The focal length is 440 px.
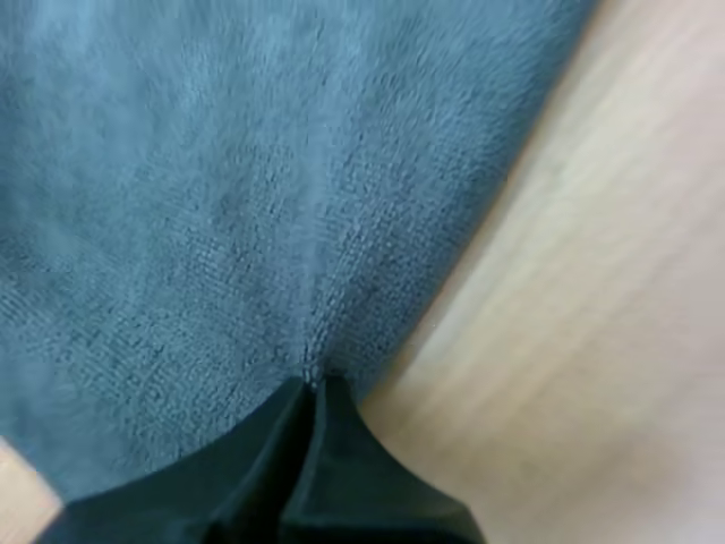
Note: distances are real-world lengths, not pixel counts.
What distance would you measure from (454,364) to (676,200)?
6.8 centimetres

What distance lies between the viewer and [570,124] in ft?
0.383

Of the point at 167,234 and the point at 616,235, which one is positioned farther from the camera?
the point at 167,234

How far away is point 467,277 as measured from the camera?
12.0cm

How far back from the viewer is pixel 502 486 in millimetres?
111

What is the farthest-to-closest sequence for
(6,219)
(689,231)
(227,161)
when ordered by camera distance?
(6,219) → (227,161) → (689,231)

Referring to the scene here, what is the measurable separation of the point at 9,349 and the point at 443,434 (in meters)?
0.155

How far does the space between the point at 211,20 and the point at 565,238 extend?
0.136 m

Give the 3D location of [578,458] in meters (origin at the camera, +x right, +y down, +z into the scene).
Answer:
(0.051, 0.045, 0.106)

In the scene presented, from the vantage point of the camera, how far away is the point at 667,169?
107mm

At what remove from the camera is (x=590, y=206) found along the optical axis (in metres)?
0.112

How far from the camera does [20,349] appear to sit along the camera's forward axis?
0.155m

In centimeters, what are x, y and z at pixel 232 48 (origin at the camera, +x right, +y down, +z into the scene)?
(-4.5, -7.6, 14.4)

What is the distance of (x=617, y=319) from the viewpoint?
10.7 cm

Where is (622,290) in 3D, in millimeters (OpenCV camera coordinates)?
(63, 4, 107)

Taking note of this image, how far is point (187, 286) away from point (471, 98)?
10.3 centimetres

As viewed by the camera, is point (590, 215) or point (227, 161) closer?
point (590, 215)

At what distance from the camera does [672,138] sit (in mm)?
107

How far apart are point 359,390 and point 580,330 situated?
0.060 m

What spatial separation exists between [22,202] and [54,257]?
29mm

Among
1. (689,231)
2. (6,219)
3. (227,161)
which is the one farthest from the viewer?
(6,219)

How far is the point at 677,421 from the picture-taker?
0.100m

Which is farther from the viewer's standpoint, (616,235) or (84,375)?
(84,375)
